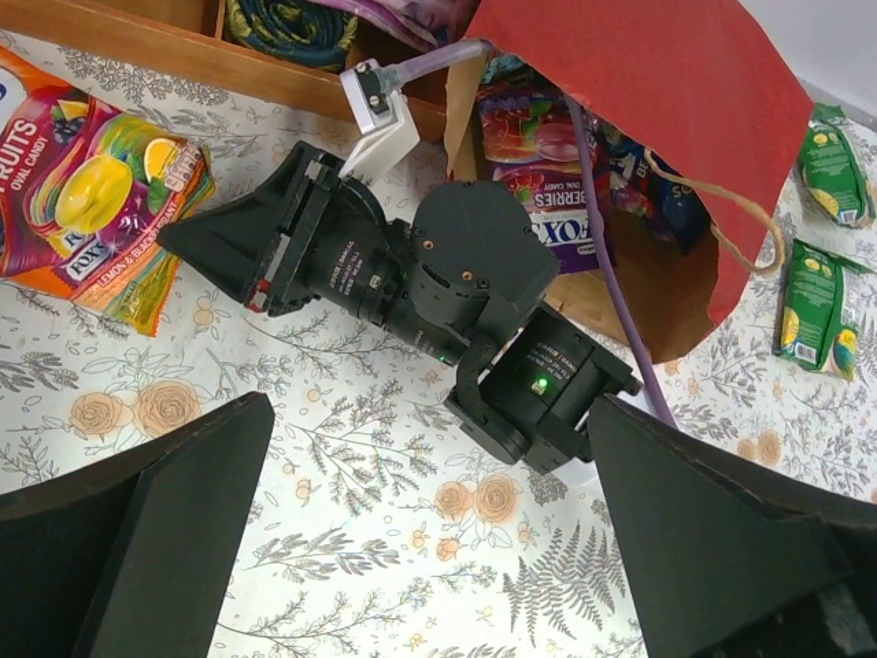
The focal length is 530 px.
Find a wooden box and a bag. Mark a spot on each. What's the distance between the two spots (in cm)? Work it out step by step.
Wooden box: pixel (166, 47), depth ≈ 33.8 cm
Bag: pixel (82, 192), depth ≈ 31.6 cm
Difference in the image plane ≈ 10.7 cm
Depth difference = 33.8 - 31.6 = 2.2 cm
Straight-line distance = √(difference in the image plane² + depth difference²) = √(10.7² + 2.2²) = 10.9 cm
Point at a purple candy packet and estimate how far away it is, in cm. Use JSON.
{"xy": [541, 170], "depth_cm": 44.8}
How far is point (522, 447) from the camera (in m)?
0.290
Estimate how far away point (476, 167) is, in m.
0.457
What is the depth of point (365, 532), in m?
0.398
